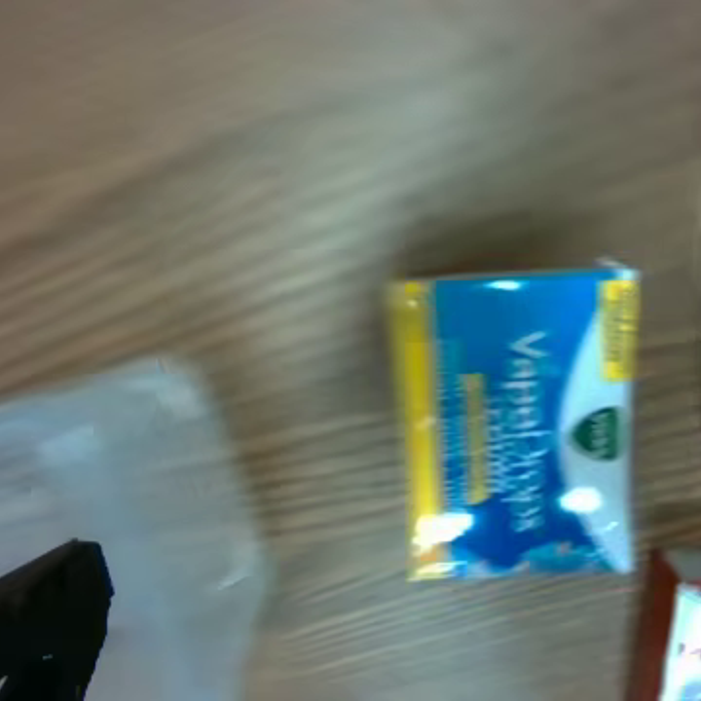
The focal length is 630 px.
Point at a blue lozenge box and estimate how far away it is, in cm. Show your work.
Pixel: (511, 341)
Edges: (513, 275), (524, 570)
Apparent size = √((524 − 513)² + (570 − 275)²) = 295 px
True size ≈ 9.4 cm
Depth = focal length × true size ÷ apparent size = 630 × 9.4 ÷ 295 = 20.1 cm
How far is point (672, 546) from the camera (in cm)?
26.0
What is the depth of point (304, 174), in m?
0.235
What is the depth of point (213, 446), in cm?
26.3
